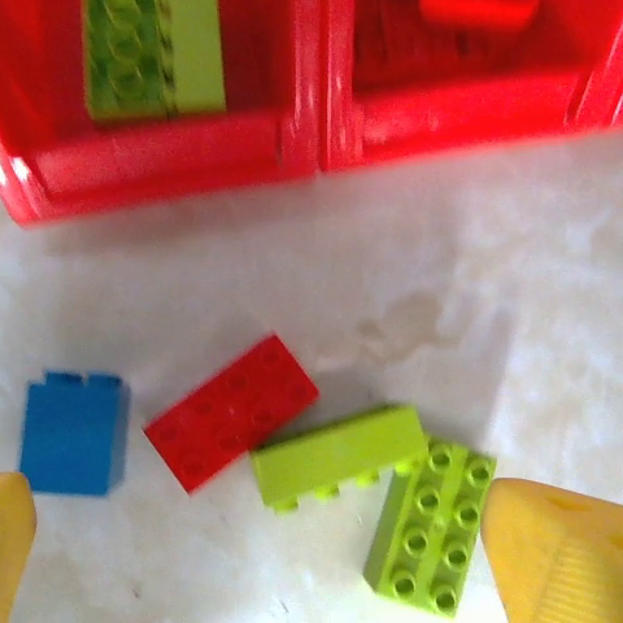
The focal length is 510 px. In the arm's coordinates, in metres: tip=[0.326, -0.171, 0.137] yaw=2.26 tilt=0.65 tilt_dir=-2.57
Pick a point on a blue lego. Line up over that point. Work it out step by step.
Blue lego: pixel (75, 414)
Spot straight below the gripper: (232, 457)
Offset right in the picture ~ -0.056 m
Offset up in the picture ~ 0.015 m
Picture right, in the arm's axes = (cos(yaw), sin(yaw)) = (cos(2.26), sin(2.26)) = (-0.636, 0.772)
Picture up, in the arm's axes = (-sin(yaw), cos(yaw)) = (-0.772, -0.636)
Move = offset right * picture right + offset up * picture up = -0.056 * (-0.636, 0.772) + 0.015 * (-0.772, -0.636) = (0.024, -0.053) m
Target = tip + move = (0.326, -0.171) + (0.024, -0.053) = (0.350, -0.224) m
Length of the move = sqrt(0.024**2 + (-0.053)**2) = 0.058 m
Lined up to begin with (within 0.02 m)? 0.058 >= 0.02, so no
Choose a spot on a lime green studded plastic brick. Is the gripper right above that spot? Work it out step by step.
Lime green studded plastic brick: pixel (382, 438)
Spot straight below the gripper: (232, 457)
Offset right in the picture ~ 0.055 m
Offset up in the picture ~ 0.008 m
Picture right, in the arm's axes = (cos(yaw), sin(yaw)) = (cos(2.26), sin(2.26)) = (-0.636, 0.772)
Picture up, in the arm's axes = (-sin(yaw), cos(yaw)) = (-0.772, -0.636)
Move = offset right * picture right + offset up * picture up = 0.055 * (-0.636, 0.772) + 0.008 * (-0.772, -0.636) = (-0.041, 0.037) m
Target = tip + move = (0.326, -0.171) + (-0.041, 0.037) = (0.285, -0.134) m
Length of the move = sqrt((-0.041)**2 + 0.037**2) = 0.055 m
Lined up (within 0.02 m)? 0.055 >= 0.02, so no
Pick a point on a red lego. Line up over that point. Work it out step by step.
Red lego: pixel (264, 390)
Spot straight below the gripper: (232, 457)
Offset right in the picture ~ 0.012 m
Offset up in the picture ~ 0.025 m
Picture right, in the arm's axes = (cos(yaw), sin(yaw)) = (cos(2.26), sin(2.26)) = (-0.636, 0.772)
Picture up, in the arm's axes = (-sin(yaw), cos(yaw)) = (-0.772, -0.636)
Move = offset right * picture right + offset up * picture up = 0.012 * (-0.636, 0.772) + 0.025 * (-0.772, -0.636) = (-0.027, -0.007) m
Target = tip + move = (0.326, -0.171) + (-0.027, -0.007) = (0.299, -0.178) m
Length of the move = sqrt((-0.027)**2 + (-0.007)**2) = 0.028 m
Lined up to begin with (within 0.02 m)? 0.028 >= 0.02, so no
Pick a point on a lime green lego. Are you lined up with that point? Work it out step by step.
Lime green lego: pixel (151, 51)
Spot straight below the gripper: (232, 457)
Offset right in the picture ~ -0.037 m
Offset up in the picture ~ 0.164 m
Picture right, in the arm's axes = (cos(yaw), sin(yaw)) = (cos(2.26), sin(2.26)) = (-0.636, 0.772)
Picture up, in the arm's axes = (-sin(yaw), cos(yaw)) = (-0.772, -0.636)
Move = offset right * picture right + offset up * picture up = -0.037 * (-0.636, 0.772) + 0.164 * (-0.772, -0.636) = (-0.103, -0.133) m
Target = tip + move = (0.326, -0.171) + (-0.103, -0.133) = (0.223, -0.304) m
Length of the move = sqrt((-0.103)**2 + (-0.133)**2) = 0.168 m
Lined up (within 0.02 m)? 0.168 >= 0.02, so no
